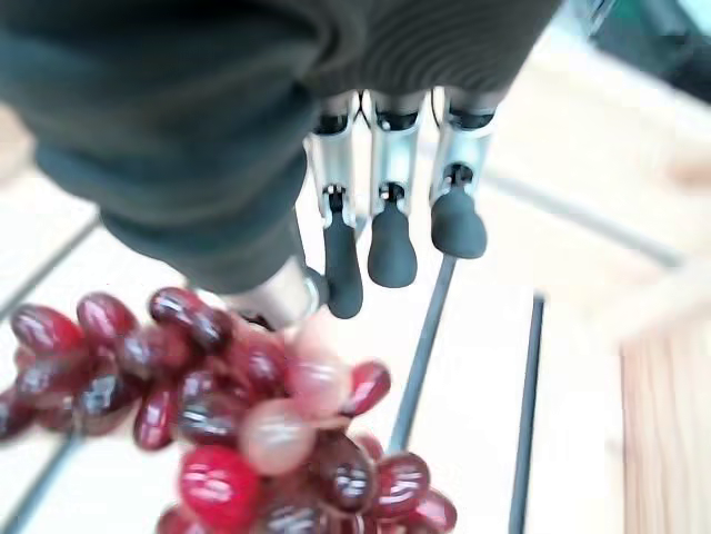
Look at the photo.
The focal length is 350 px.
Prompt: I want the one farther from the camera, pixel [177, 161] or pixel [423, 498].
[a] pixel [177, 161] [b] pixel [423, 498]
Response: [b]

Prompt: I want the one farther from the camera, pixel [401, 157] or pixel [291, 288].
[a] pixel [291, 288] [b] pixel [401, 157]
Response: [b]

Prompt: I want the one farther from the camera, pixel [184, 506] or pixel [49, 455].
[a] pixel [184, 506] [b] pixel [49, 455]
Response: [b]

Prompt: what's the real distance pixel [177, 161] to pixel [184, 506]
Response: 4in

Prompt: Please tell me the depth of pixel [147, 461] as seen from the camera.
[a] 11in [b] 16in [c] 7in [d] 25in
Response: [c]

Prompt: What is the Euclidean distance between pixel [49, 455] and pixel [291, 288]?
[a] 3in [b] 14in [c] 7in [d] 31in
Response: [c]

